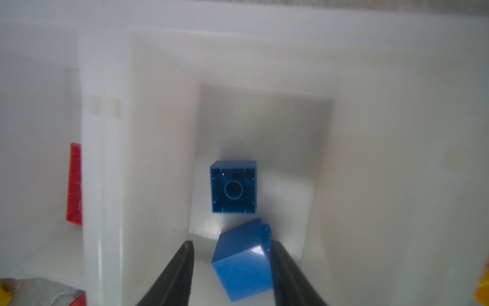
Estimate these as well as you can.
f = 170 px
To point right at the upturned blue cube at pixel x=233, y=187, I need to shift 0.2 cm to the right and 1.2 cm up.
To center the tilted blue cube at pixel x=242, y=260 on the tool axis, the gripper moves 0.8 cm to the right and 2.5 cm down.
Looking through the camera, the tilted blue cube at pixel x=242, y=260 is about 11.5 cm away.
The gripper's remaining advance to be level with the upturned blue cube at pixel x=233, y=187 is 3.7 cm.
